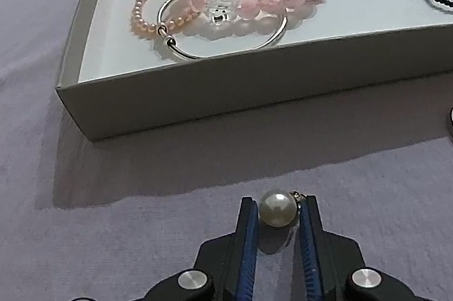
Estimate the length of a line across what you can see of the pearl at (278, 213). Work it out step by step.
True size ≈ 1.3 cm
Endpoints: (278, 189), (278, 227)
Apparent size = 227 − 189 = 38 px
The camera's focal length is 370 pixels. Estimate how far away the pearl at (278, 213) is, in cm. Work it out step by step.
Distance from the camera = focal length × true size / apparent size = 370 × 1.3 / 38 = 12.7 cm
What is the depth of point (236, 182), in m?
0.136
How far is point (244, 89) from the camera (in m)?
0.145
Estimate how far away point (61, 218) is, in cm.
12.4
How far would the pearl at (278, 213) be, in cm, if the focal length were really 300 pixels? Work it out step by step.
Distance from the camera = focal length × true size / apparent size = 300 × 1.3 / 38 = 10.3 cm
